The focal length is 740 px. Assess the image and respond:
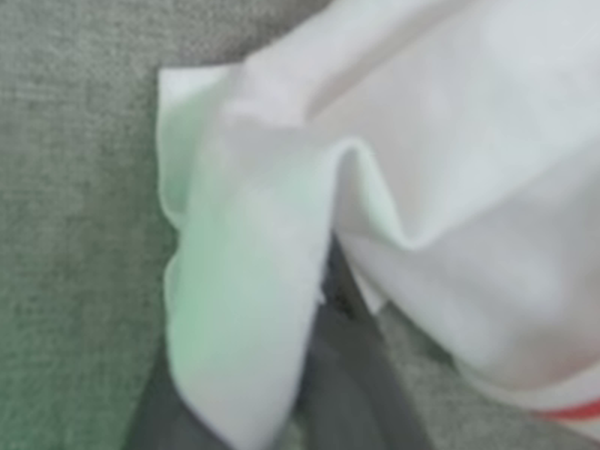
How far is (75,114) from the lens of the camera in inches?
3.46

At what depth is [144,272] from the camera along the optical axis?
0.09 meters

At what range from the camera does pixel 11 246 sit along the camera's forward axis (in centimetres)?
8.6

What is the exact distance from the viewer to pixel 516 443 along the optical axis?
0.367 feet

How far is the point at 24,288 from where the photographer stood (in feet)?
0.28

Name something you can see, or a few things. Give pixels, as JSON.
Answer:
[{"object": "white sleeve", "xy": [588, 177]}]

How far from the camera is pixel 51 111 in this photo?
0.285ft

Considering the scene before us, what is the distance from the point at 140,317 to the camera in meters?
0.09

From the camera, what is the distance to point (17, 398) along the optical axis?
0.09m
